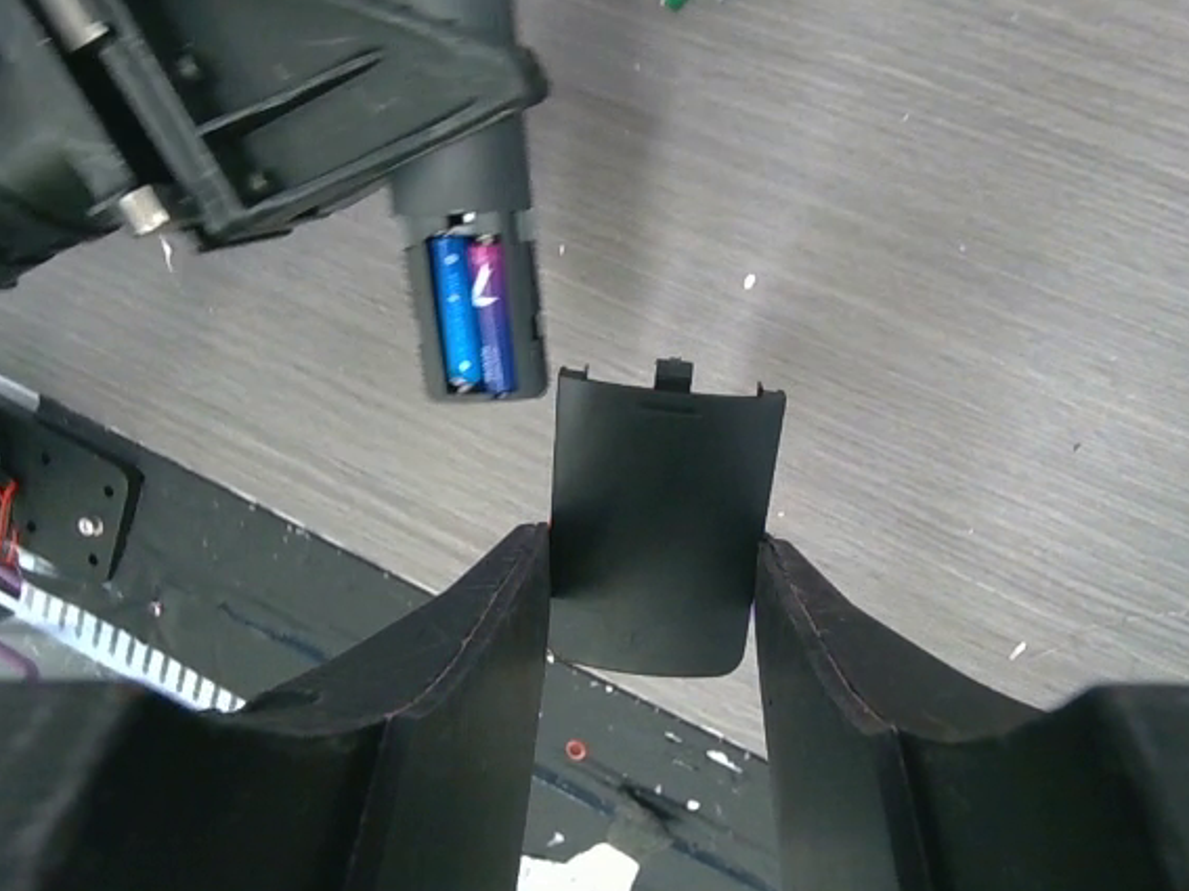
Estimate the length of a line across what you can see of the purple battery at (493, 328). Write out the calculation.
True span ~ 4.4 cm
Edges: (483, 238), (501, 394)
Span in the image = sqrt((501 - 483)**2 + (394 - 238)**2) = 157 px
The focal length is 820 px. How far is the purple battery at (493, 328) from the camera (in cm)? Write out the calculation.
Distance from the camera = focal length * true span / span in the image = 820 * 4.4 / 157 = 23.0 cm
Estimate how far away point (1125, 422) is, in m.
0.309
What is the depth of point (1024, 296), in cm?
30.9
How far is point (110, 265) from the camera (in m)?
0.395
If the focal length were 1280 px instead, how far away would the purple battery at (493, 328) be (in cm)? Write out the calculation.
Distance from the camera = focal length * true span / span in the image = 1280 * 4.4 / 157 = 35.9 cm
